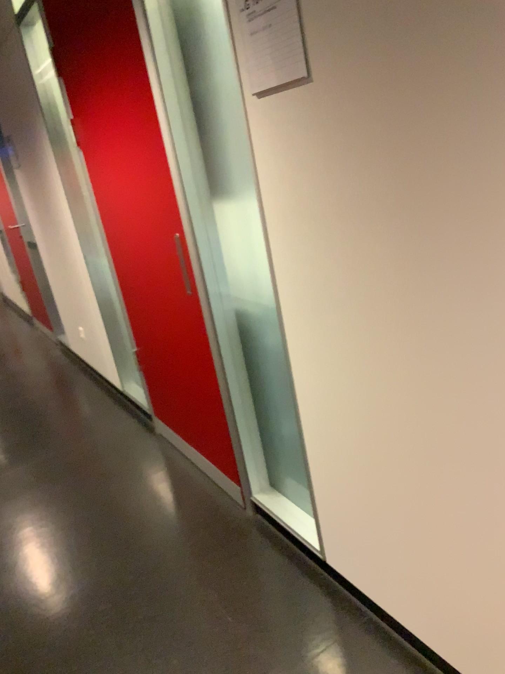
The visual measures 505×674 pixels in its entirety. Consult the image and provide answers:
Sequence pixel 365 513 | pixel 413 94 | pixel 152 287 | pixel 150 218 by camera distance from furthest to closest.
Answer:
pixel 152 287 → pixel 150 218 → pixel 365 513 → pixel 413 94

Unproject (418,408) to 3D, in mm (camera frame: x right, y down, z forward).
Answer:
(353, 166, 1193)

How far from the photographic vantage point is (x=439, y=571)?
131 cm

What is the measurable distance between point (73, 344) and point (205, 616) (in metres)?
2.93

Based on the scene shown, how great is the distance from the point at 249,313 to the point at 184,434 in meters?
0.98

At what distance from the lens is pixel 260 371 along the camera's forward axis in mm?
1993

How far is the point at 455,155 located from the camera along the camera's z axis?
3.01ft

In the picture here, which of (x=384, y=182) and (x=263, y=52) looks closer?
(x=384, y=182)

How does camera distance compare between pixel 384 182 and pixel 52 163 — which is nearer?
pixel 384 182

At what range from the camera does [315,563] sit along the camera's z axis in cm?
190

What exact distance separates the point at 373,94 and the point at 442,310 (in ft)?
1.36

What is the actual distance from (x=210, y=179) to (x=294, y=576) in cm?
135

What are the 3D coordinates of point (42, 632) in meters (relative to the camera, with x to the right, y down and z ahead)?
(-0.69, 1.00, 1.87)

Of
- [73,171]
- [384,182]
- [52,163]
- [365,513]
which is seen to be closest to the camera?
[384,182]

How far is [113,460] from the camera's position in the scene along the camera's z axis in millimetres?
2867

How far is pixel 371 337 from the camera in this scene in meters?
1.25

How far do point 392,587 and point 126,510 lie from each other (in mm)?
1299

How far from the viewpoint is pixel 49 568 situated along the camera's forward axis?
2.17 metres

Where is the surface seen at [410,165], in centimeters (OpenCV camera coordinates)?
(28, -29, 100)

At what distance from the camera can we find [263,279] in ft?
5.71

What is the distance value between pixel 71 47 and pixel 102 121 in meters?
0.31

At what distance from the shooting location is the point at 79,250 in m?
3.26

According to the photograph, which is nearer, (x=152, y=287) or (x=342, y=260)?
(x=342, y=260)
